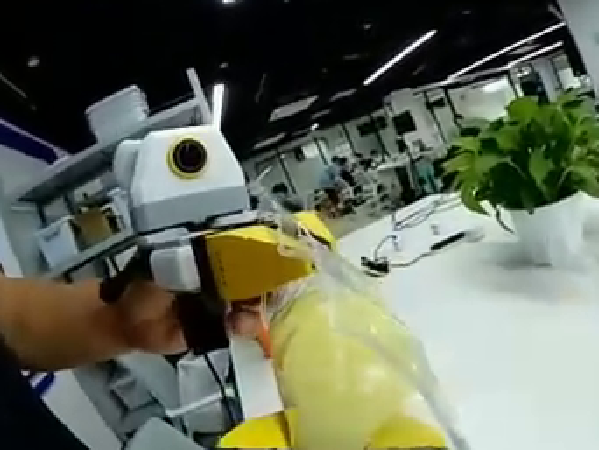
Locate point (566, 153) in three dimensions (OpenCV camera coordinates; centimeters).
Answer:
(44.6, -13.1, 49.8)

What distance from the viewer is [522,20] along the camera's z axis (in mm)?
4317

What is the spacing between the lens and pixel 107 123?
2148mm

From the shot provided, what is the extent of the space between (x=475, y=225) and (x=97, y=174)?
254.7 cm

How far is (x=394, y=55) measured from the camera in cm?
507.5

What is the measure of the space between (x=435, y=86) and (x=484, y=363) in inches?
232.21

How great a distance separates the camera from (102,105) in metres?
2.140

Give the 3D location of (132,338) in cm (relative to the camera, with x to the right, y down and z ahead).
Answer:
(-14.6, 9.5, 28.4)

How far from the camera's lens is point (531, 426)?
0.962 feet

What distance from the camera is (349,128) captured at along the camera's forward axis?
227.97 inches

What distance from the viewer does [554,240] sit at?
0.563 meters

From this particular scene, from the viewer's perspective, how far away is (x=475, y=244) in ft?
2.987

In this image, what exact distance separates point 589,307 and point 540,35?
5859 mm

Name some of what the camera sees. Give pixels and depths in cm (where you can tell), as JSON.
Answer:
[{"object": "plant", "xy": [538, 160], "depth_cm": 47.5}, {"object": "bagged yellow block", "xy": [342, 379]}]

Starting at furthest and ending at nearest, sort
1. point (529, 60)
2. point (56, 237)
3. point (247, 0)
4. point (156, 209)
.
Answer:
point (529, 60), point (247, 0), point (56, 237), point (156, 209)

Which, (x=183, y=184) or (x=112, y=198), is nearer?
(x=183, y=184)

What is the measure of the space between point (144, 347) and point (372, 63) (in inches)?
230.04

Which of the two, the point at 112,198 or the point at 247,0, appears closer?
the point at 112,198
